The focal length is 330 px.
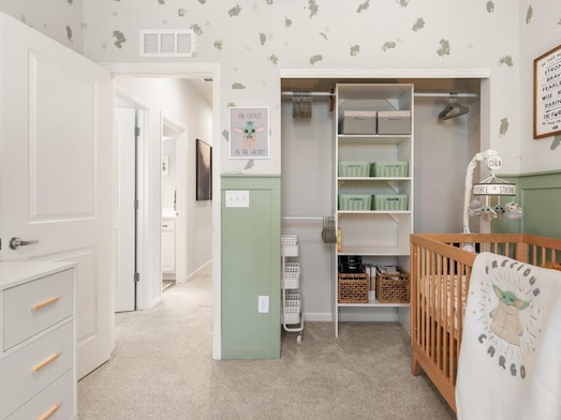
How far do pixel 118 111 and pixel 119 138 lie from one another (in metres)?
0.25

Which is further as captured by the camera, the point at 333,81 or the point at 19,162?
the point at 333,81

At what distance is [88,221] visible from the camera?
6.78ft

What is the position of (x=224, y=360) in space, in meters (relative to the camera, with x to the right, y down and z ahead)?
(-0.36, 0.99, 2.23)

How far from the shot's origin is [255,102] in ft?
7.15

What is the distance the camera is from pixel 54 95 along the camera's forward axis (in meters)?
1.79

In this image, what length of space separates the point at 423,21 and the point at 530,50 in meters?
0.69

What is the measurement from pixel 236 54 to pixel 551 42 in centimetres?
190

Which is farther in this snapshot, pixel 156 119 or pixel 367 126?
pixel 156 119

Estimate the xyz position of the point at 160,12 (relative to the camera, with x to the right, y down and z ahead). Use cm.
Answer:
(-79, -132, 220)

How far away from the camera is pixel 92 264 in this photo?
2134 millimetres

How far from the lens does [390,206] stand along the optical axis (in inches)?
96.3

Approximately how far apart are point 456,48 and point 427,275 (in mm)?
1521

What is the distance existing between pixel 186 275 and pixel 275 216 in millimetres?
2488

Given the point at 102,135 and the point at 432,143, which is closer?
the point at 102,135

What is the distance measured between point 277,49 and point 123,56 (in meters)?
1.02

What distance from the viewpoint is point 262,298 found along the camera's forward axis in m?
2.23

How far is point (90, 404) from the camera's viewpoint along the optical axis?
71.2 inches

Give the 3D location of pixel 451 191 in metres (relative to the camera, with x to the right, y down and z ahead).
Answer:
(1.47, -0.16, 2.76)

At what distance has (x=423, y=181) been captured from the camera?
2.78m

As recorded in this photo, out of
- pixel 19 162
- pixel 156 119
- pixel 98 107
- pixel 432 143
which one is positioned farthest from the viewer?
pixel 156 119

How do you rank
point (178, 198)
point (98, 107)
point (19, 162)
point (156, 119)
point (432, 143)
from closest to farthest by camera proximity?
point (19, 162)
point (98, 107)
point (432, 143)
point (156, 119)
point (178, 198)

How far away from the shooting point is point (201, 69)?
2.18m
